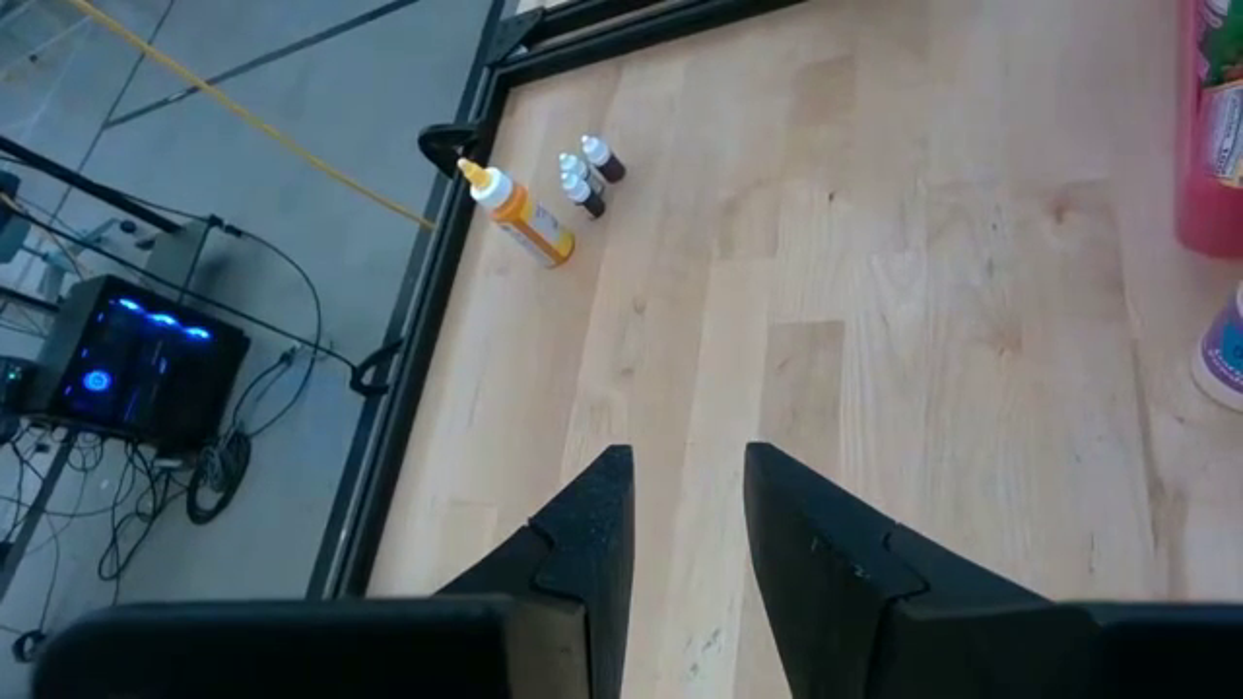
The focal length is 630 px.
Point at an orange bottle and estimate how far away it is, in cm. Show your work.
Pixel: (498, 193)
Opposite edges: (462, 159), (566, 258)
Span in pixels = √((566 − 462)² + (258 − 159)²) = 144 px
Physical span ≈ 11.2 cm
Distance = focal length × physical span / span in pixels = 630 × 11.2 / 144 = 49.0 cm
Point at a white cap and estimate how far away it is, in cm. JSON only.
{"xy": [597, 152], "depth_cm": 49.5}
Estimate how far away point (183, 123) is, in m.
3.468
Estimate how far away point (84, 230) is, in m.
3.134
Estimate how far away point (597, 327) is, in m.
0.474
